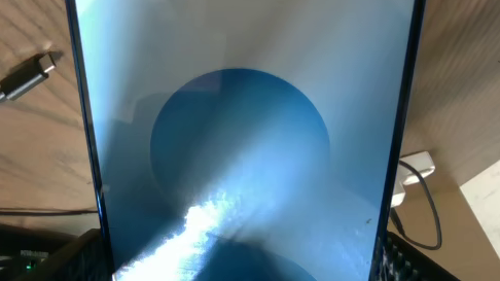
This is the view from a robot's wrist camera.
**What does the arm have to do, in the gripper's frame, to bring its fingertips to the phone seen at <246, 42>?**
Right 0.1 cm, then up 5.8 cm, then forward 0.2 cm.

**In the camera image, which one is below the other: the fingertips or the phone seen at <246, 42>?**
The fingertips.

